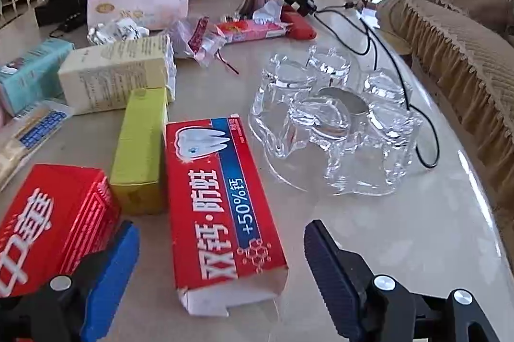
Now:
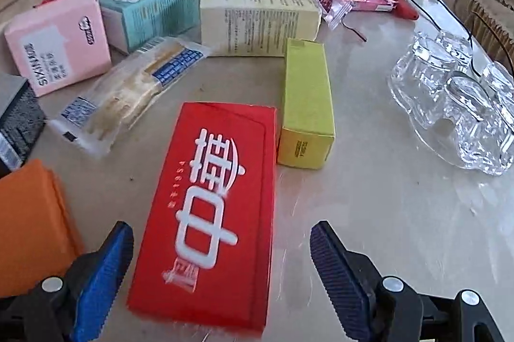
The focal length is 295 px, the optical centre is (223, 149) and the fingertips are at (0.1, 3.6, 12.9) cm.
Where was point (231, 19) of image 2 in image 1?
[85, 79]
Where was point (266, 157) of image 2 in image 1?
[72, 213]
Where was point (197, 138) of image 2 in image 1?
[30, 196]
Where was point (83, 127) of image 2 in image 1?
out of view
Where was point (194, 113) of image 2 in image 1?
[37, 174]
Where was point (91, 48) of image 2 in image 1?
out of view
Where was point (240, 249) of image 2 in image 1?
[28, 287]
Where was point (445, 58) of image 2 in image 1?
[296, 79]
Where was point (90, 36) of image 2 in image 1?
out of view
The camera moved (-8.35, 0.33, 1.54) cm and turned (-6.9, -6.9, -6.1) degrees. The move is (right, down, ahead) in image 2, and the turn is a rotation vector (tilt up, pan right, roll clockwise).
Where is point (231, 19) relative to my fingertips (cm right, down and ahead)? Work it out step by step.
In image 1: (85, 79)
Lens distortion: too large to triangulate
Depth ≈ 20.5 cm
Right of the camera ≈ 0.6 cm
Down from the camera ≈ -9.7 cm
Offset = (right, down, depth) - fingertips = (0.6, -9.7, 20.5) - (0.1, 3.6, 12.9) = (0.5, -13.3, 7.6) cm
Would closing now pinch that exact spot? no
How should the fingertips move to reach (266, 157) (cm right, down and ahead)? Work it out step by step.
In image 1: (72, 213)
Lens distortion: too large to triangulate
Depth ≈ 12.1 cm
Right of the camera = (x - centre x) × depth / focal length = (266 - 223) × 12.1 / 295 = 1.8 cm
Down from the camera = (y - centre y) × depth / focal length = (157 - 149) × 12.1 / 295 = 0.3 cm
Offset = (right, down, depth) - fingertips = (1.8, 0.3, 12.1) - (0.1, 3.6, 12.9) = (1.7, -3.3, -0.8) cm
Would closing now pinch that exact spot? no
